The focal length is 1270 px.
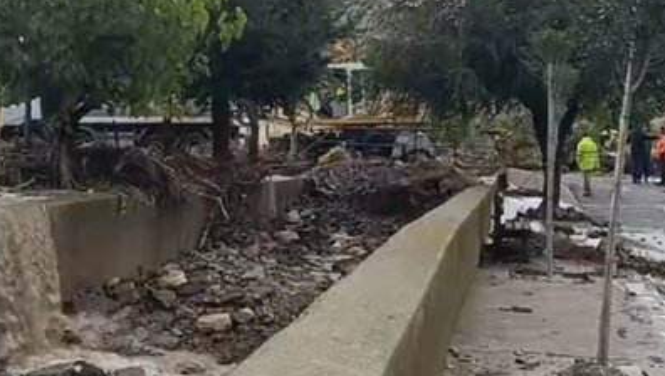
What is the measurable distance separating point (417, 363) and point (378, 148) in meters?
29.2

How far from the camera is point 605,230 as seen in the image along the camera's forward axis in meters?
20.1

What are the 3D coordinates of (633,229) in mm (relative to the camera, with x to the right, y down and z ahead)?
(5263, 717, 22455)

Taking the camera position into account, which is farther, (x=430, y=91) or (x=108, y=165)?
(x=430, y=91)

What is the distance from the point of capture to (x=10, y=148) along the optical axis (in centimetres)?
1316

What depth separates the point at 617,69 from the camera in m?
10.2

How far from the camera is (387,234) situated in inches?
716

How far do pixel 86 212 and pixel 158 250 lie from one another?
7.37 feet

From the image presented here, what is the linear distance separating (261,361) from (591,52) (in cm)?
729

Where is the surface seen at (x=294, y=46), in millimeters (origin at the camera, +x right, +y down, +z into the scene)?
(-543, -2038, 18249)

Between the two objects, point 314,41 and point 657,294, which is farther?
point 314,41

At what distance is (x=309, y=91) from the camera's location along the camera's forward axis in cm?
1942

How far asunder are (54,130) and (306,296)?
118 inches

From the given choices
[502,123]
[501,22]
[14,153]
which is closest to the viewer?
[14,153]

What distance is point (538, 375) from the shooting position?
794 centimetres

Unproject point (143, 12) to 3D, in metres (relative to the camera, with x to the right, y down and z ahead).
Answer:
(-1.75, -1.63, 11.73)

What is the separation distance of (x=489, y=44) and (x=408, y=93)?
80.0 inches

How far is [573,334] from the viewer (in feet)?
32.2

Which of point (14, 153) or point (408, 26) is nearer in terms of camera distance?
point (14, 153)

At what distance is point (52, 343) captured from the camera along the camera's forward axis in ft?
33.1

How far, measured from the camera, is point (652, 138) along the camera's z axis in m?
41.5

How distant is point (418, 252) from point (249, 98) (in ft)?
36.0

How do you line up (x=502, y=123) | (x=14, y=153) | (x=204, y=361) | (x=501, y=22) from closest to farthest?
(x=204, y=361)
(x=14, y=153)
(x=501, y=22)
(x=502, y=123)
